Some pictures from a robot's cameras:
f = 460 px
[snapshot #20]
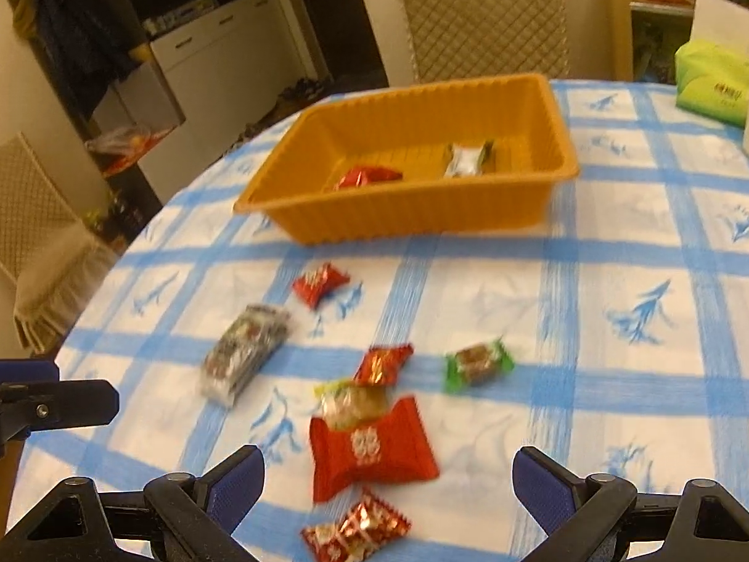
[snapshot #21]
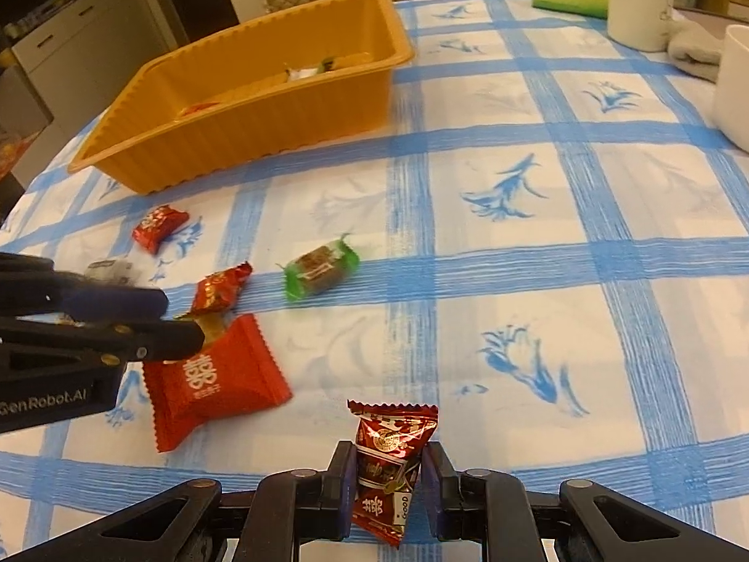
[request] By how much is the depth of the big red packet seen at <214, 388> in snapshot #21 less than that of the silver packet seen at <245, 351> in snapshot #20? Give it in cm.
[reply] 11.8
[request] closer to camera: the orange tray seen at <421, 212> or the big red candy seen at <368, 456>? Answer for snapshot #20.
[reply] big red candy
